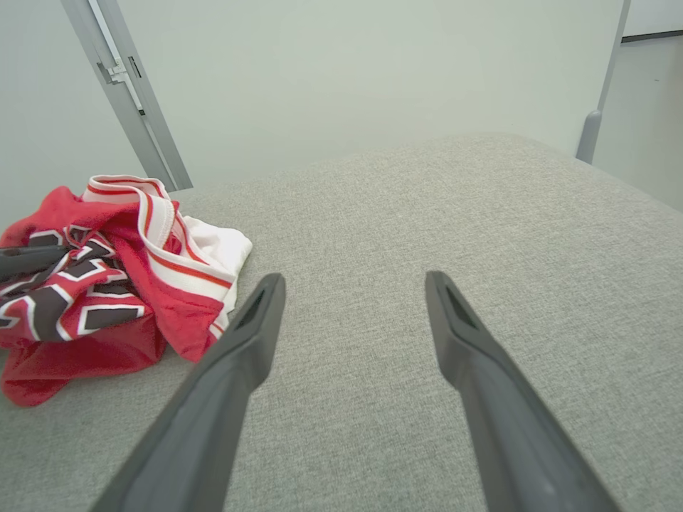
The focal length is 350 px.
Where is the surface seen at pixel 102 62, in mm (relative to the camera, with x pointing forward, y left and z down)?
(591, 412, -333)

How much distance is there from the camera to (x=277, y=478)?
16.4cm

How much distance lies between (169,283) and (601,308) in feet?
0.83

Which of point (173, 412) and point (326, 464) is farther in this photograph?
point (326, 464)

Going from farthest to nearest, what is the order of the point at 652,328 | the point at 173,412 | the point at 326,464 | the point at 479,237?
1. the point at 479,237
2. the point at 652,328
3. the point at 326,464
4. the point at 173,412

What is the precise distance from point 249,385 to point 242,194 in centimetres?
34.1

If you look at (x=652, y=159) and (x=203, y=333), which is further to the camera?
(x=652, y=159)

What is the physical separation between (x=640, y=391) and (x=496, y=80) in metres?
0.71

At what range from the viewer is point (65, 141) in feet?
2.13

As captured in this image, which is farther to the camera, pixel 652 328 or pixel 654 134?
pixel 654 134

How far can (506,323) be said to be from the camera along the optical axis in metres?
0.21

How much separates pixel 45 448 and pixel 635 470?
292 mm

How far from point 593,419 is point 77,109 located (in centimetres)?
82.9

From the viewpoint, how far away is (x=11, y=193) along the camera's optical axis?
2.227ft

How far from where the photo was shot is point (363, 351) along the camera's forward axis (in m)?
0.21

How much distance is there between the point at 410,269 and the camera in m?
0.26

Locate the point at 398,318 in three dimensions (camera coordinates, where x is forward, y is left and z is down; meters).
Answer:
(0.225, -0.036, 0.040)

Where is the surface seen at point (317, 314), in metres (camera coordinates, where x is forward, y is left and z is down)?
(0.233, 0.016, 0.039)

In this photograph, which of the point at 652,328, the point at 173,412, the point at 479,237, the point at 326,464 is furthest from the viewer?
the point at 479,237

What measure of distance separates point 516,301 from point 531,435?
183mm

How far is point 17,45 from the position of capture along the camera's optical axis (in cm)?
55.3

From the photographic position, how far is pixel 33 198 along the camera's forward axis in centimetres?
69.0

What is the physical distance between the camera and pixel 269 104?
670mm
